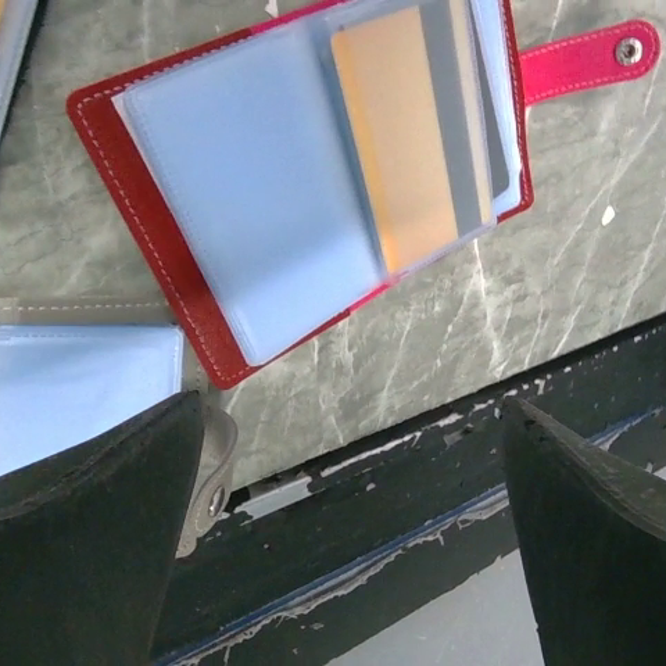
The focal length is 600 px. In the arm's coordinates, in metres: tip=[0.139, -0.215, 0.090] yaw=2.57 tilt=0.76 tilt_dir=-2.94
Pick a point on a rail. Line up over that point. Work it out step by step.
Rail: pixel (565, 389)
Where the gripper would land: (243, 325)
Offset right in the image: about 0.191 m
Offset up in the image: about -0.081 m
Image right, in the arm's axes = (cos(yaw), sin(yaw)) = (cos(2.57), sin(2.57)) = (-0.841, 0.541)
Image up, in the arm's axes = (-sin(yaw), cos(yaw)) = (-0.541, -0.841)
Move = offset right * image right + offset up * image up = 0.191 * (-0.841, 0.541) + (-0.081) * (-0.541, -0.841) = (-0.117, 0.171) m
Target = tip + move = (0.139, -0.215) + (-0.117, 0.171) = (0.022, -0.044) m
Length of the move = sqrt((-0.117)^2 + 0.171^2) = 0.207 m
Lined up to begin with (within 0.02 m)? 0.207 >= 0.02, so no
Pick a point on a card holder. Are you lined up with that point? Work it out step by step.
Card holder: pixel (246, 236)
Where the gripper would land: (243, 325)
Offset right in the image: about 0.003 m
Offset up in the image: about 0.029 m
Image right, in the arm's axes = (cos(yaw), sin(yaw)) = (cos(2.57), sin(2.57)) = (-0.841, 0.541)
Image up, in the arm's axes = (-sin(yaw), cos(yaw)) = (-0.541, -0.841)
Move = offset right * image right + offset up * image up = 0.003 * (-0.841, 0.541) + 0.029 * (-0.541, -0.841) = (-0.018, -0.023) m
Target = tip + move = (0.139, -0.215) + (-0.018, -0.023) = (0.121, -0.238) m
Length of the move = sqrt((-0.018)^2 + (-0.023)^2) = 0.029 m
Lined up (within 0.02 m)? 0.029 >= 0.02, so no
